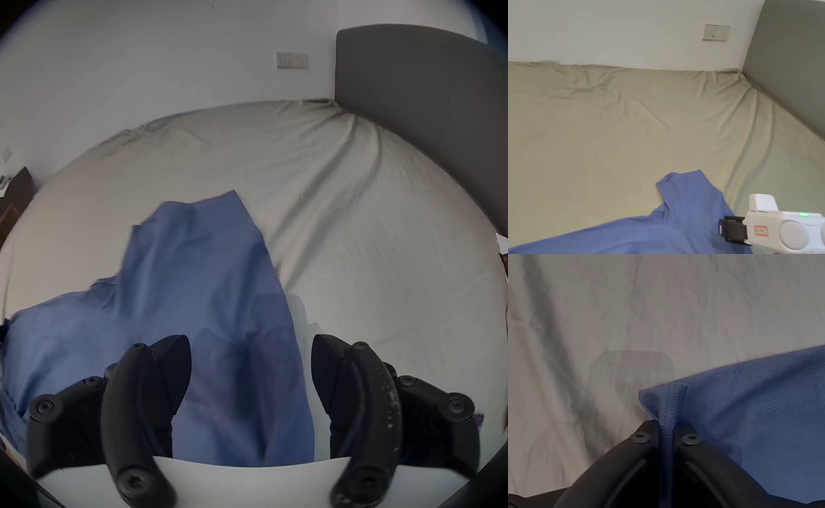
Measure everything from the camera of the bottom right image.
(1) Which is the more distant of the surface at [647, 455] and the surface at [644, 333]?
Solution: the surface at [644, 333]
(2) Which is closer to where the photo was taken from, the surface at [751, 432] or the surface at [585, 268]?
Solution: the surface at [751, 432]
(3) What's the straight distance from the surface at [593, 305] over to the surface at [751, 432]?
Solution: 0.12 m
